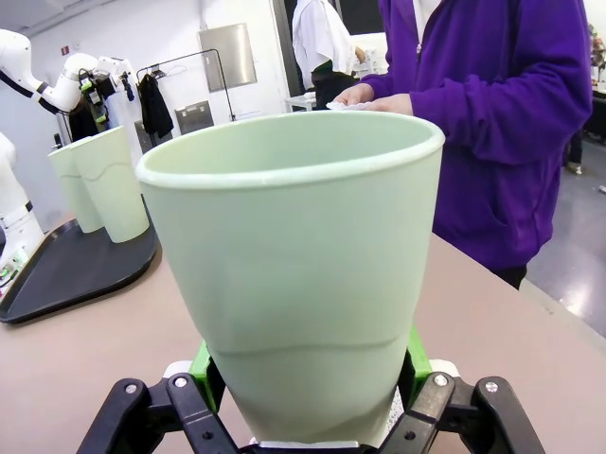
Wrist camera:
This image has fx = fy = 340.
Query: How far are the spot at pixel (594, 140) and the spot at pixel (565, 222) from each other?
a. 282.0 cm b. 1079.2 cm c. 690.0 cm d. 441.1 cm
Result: a
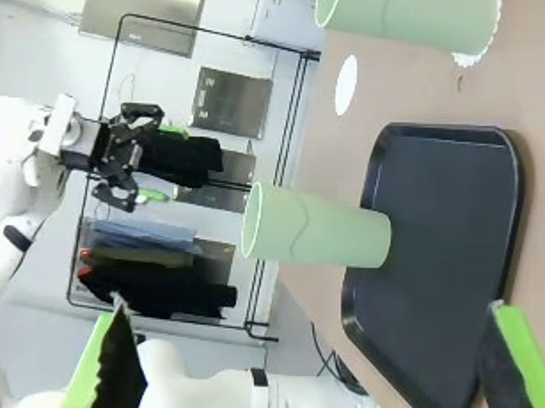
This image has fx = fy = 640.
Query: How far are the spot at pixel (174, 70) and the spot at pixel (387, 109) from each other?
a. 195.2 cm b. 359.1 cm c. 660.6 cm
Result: b
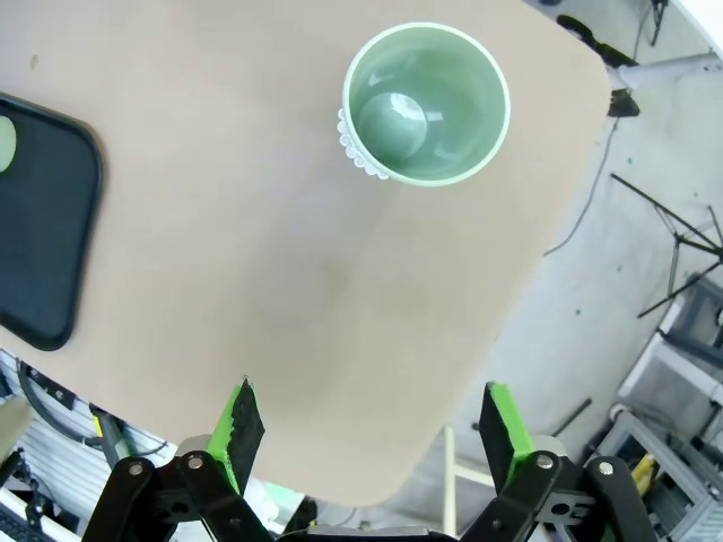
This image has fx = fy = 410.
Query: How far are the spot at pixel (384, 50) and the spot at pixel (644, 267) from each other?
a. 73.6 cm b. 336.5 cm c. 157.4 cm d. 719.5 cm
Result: c
